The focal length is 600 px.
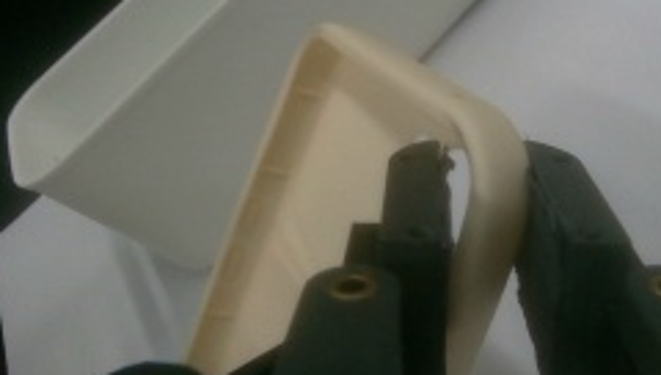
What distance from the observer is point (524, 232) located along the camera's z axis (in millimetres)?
88

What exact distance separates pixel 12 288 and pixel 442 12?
1.051 ft

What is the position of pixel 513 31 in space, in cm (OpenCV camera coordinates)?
(8.7, -7.4, 27.3)

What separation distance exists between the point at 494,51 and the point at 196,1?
0.158 meters

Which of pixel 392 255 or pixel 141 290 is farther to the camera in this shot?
pixel 141 290

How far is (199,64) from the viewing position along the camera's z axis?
247mm

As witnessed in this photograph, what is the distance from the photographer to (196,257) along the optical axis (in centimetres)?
29.1

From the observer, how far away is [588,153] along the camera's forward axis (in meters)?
0.214

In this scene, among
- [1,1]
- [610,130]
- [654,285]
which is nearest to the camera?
[654,285]

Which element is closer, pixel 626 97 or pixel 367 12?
pixel 626 97

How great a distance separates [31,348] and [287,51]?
0.753 ft

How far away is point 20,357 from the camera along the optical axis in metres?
0.364

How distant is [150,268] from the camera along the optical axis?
0.339 m

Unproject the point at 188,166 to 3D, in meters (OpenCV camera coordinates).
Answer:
(-0.058, -0.009, 0.265)

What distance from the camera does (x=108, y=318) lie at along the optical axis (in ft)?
1.101

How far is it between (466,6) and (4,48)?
0.567 m

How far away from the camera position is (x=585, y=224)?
72 mm

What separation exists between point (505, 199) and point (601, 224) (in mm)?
17

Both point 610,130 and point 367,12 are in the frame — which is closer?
point 610,130

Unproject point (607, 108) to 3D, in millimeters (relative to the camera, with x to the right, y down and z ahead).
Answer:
(108, -30, 219)

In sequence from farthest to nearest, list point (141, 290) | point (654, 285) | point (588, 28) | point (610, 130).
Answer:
point (141, 290)
point (588, 28)
point (610, 130)
point (654, 285)

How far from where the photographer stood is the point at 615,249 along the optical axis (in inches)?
2.71

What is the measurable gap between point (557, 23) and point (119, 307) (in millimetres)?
263
